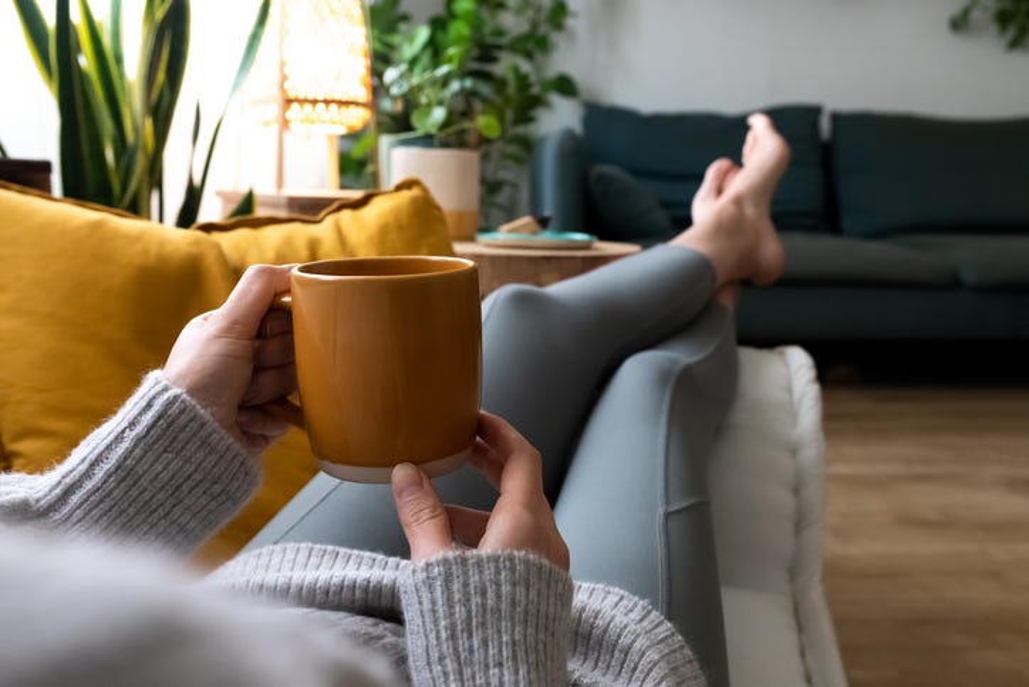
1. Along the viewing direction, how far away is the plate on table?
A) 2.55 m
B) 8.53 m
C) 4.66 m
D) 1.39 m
A
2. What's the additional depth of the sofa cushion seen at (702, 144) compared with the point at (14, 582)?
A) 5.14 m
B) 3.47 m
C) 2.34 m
B
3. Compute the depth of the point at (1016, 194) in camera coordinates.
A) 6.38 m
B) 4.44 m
B
